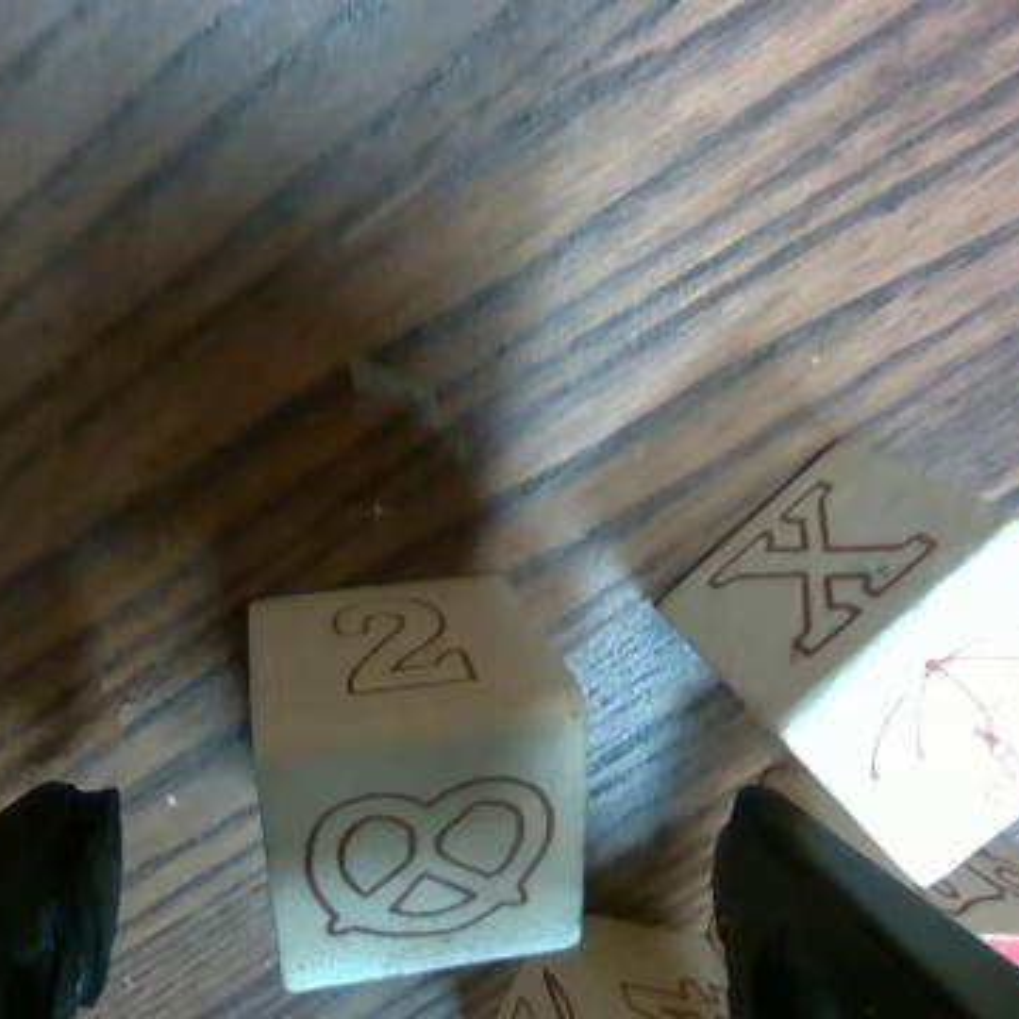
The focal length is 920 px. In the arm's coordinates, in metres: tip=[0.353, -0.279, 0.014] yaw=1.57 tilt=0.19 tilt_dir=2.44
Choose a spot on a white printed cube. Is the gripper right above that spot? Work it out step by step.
White printed cube: pixel (887, 612)
Going straight down, the gripper lands at: (375, 837)
Gap right in the image ≈ 0.048 m
Gap up in the image ≈ 0.025 m
Image right, in the arm's axes = (cos(yaw), sin(yaw)) = (cos(1.57), sin(1.57)) = (0.001, 1.000)
Image up, in the arm's axes = (-sin(yaw), cos(yaw)) = (-1.000, 0.001)
Move = gap right × image right + gap up × image up = 0.048 × (0.001, 1.000) + 0.025 × (-1.000, 0.001) = (-0.025, 0.048) m
Goal = tip + move = (0.353, -0.279) + (-0.025, 0.048) = (0.328, -0.231) m
Distance to move = √((-0.025)² + 0.048²) = 0.054 m
Lined up (within 0.02 m)? 0.054 ≥ 0.02, so no
